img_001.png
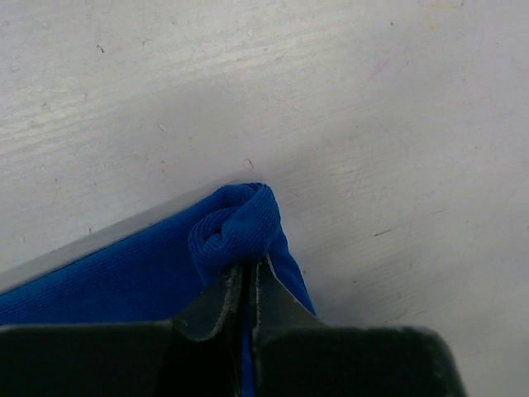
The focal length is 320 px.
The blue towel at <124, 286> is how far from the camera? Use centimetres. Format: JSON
{"estimate_cm": 15.0}
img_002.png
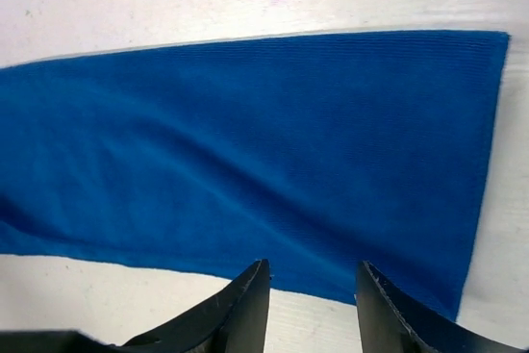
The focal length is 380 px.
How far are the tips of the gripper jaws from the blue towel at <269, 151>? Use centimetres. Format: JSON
{"estimate_cm": 8.9}
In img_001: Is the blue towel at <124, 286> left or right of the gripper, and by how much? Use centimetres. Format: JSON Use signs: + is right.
{"right_cm": -6.0}
